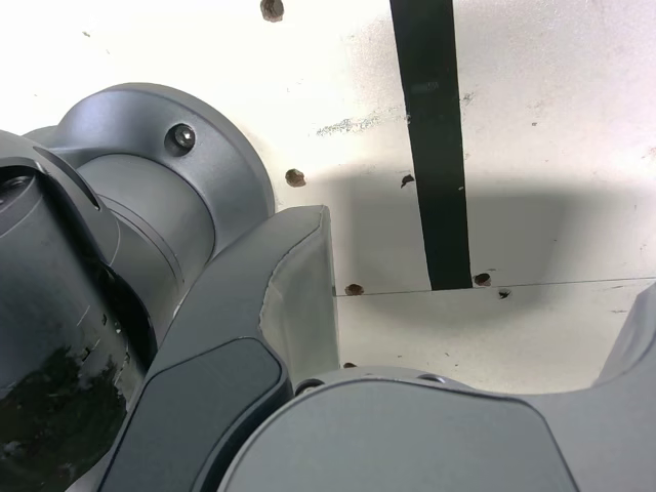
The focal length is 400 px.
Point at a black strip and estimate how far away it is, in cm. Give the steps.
Pixel: (436, 144)
Opposite edges: (411, 146), (461, 141)
Size in pixels = sqrt((461 - 411)**2 + (146 - 141)**2) = 50 px
True size ~ 1.9 cm
Distance from the camera = focal length * true size / size in pixels = 400 * 1.9 / 50 = 15.2 cm
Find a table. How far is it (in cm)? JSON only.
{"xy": [574, 103], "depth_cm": 14.2}
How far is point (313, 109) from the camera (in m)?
0.160
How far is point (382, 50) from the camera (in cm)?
14.3
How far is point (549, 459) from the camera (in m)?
0.049
